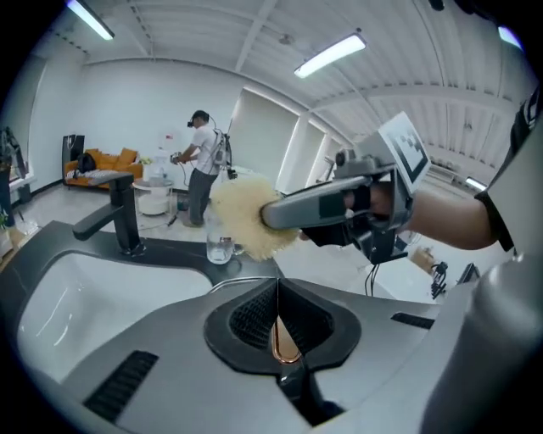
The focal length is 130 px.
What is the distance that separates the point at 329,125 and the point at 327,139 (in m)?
0.41

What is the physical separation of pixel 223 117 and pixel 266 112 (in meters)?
0.98

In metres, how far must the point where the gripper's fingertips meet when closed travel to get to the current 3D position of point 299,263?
1.65

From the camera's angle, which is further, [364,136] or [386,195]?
[364,136]

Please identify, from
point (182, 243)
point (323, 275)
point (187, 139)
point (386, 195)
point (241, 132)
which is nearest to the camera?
point (386, 195)

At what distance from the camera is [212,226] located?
26.5 centimetres

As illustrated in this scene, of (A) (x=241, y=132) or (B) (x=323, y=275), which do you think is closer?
(B) (x=323, y=275)

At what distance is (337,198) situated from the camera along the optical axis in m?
0.11

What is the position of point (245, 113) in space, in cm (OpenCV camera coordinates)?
(-64.1, -221.6, 228.9)

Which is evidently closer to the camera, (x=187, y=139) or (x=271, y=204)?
(x=271, y=204)

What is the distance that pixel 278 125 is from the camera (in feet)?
8.93

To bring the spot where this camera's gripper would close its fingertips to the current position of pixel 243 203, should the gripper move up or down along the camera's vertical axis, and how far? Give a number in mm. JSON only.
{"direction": "up", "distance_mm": 66}

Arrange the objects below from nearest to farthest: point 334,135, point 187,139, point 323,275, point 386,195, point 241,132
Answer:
point 386,195 < point 323,275 < point 187,139 < point 241,132 < point 334,135

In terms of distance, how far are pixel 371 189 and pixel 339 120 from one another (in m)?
4.05

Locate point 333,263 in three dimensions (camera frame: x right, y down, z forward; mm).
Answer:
(915, 742, 1851)

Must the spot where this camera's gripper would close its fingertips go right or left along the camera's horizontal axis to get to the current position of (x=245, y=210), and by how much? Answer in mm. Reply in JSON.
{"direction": "left", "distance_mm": 37}

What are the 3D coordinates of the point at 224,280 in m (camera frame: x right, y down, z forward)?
(-0.113, 0.144, 0.256)

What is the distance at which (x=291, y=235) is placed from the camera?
137mm

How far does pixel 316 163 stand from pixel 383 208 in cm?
399.4

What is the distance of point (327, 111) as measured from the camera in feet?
8.43

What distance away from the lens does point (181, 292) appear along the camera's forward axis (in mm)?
212

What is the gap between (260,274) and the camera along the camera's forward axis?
0.31 metres

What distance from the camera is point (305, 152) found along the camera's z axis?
3318mm

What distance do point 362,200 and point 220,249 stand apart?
0.928 ft

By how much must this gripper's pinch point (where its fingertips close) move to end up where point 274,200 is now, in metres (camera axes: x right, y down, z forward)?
(-0.009, -0.070, 0.025)

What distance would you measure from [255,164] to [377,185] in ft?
10.28

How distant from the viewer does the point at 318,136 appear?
3.24m
